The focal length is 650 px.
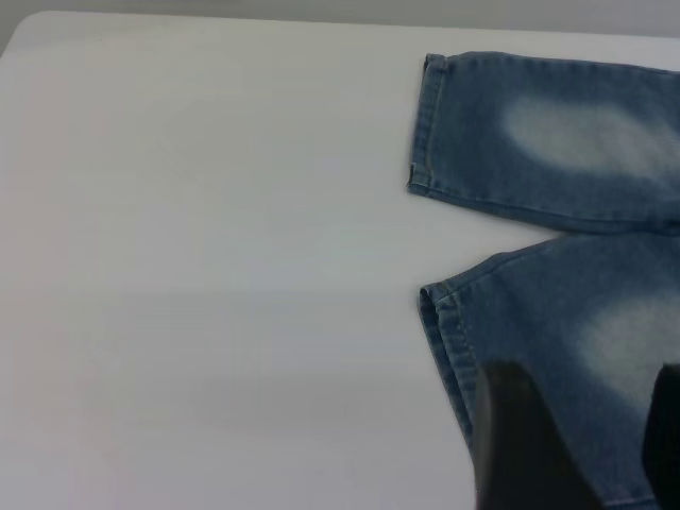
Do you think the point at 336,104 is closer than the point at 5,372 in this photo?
No

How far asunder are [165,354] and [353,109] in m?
0.298

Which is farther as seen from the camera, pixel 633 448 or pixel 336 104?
pixel 336 104

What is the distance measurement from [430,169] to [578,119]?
0.535 feet

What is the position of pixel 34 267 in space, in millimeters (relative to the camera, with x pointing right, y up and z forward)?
(-240, -4, 505)

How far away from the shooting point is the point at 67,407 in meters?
0.441

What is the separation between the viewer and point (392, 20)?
0.730m

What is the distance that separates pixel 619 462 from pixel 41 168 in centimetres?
50.7

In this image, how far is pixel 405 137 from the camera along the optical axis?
609 millimetres

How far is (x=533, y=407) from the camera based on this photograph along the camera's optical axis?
10.4 cm

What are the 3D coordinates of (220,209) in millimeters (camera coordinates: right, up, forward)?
(-106, 44, 547)

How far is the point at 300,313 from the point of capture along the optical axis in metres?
0.492

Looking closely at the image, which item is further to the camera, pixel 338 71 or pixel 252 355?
pixel 338 71

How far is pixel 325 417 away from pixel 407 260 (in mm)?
147

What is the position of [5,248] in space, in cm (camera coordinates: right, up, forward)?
(-26.6, 1.1, 51.3)

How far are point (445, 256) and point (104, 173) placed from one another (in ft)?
0.982

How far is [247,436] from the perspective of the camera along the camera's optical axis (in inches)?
17.18

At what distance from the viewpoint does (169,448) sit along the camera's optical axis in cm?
42.9

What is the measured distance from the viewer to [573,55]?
2.278 feet

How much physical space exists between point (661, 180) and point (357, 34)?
336mm

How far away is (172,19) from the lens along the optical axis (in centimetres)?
69.1
